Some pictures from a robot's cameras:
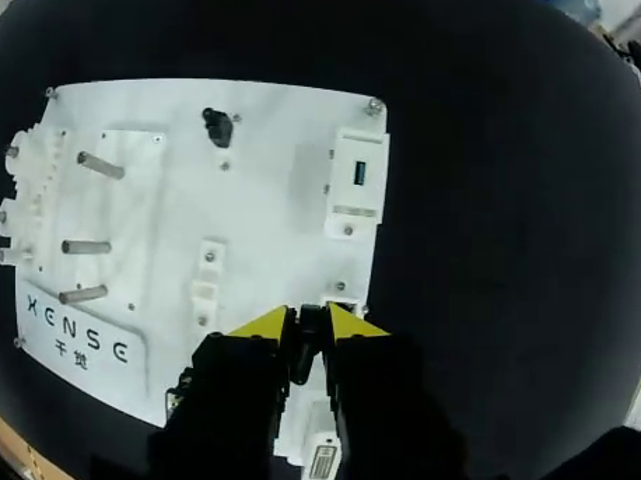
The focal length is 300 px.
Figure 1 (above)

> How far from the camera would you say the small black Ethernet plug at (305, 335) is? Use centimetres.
approximately 10.4 cm
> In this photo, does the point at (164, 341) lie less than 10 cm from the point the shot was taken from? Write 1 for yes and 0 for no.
0
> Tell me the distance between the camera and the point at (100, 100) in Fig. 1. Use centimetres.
approximately 16.3 cm
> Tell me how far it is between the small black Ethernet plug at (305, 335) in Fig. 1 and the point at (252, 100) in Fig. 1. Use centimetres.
approximately 14.2 cm
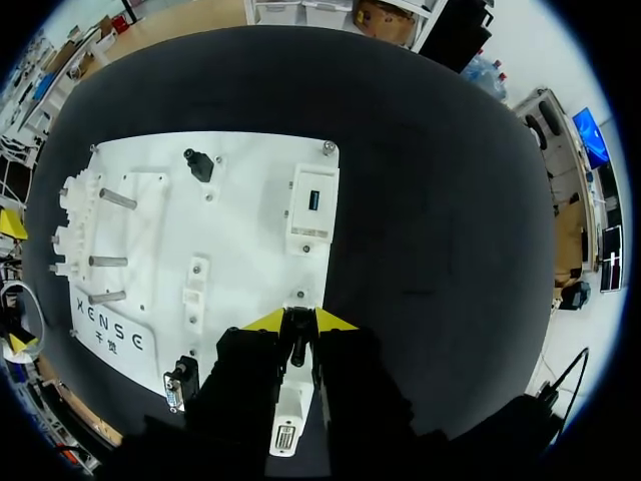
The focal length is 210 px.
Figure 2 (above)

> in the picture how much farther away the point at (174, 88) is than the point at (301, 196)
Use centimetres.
approximately 3.5 cm
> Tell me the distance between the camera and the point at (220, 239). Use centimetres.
approximately 14.1 cm
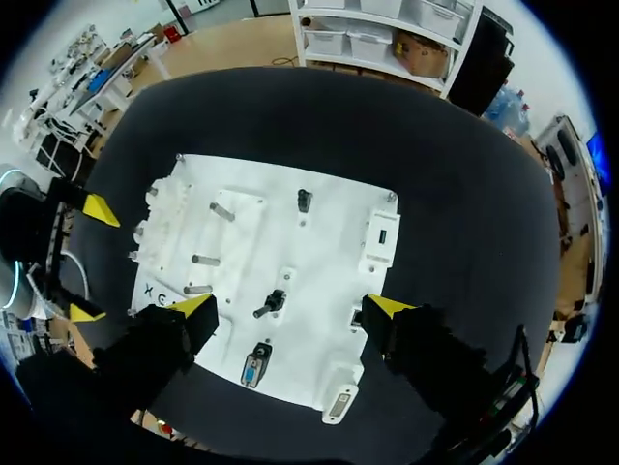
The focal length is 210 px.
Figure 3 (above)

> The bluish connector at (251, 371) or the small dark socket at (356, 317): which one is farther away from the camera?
the small dark socket
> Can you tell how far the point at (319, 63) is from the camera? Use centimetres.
approximately 116.3 cm
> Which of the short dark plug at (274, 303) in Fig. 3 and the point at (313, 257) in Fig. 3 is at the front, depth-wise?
the short dark plug at (274, 303) in Fig. 3
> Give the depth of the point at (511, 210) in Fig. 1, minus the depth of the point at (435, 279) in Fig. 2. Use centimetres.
2.5 cm
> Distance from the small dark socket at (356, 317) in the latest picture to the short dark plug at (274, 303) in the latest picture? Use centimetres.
approximately 7.1 cm
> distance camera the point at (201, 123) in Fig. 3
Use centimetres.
approximately 27.0 cm
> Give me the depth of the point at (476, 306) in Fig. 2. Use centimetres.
approximately 15.1 cm
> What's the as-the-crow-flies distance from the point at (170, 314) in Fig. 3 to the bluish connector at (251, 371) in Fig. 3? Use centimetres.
approximately 10.4 cm
